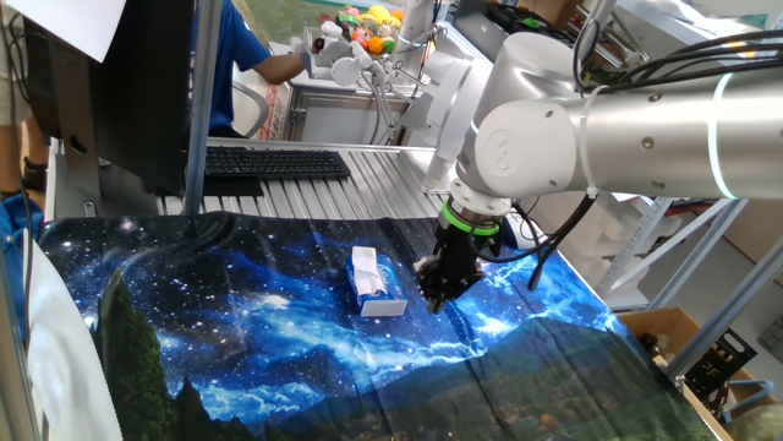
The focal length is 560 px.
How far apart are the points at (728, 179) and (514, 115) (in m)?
0.19
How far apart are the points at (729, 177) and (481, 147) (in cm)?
23.0
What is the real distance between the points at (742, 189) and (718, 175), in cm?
1.9
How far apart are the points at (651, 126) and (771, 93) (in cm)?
8.1
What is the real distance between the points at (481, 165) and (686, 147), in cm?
20.5
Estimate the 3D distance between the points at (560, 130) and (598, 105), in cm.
3.8
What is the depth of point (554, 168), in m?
0.51
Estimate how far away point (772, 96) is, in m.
0.37
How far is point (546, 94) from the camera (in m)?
0.60
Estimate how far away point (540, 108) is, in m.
0.52
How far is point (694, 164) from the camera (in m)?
0.42
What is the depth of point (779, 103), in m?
0.37
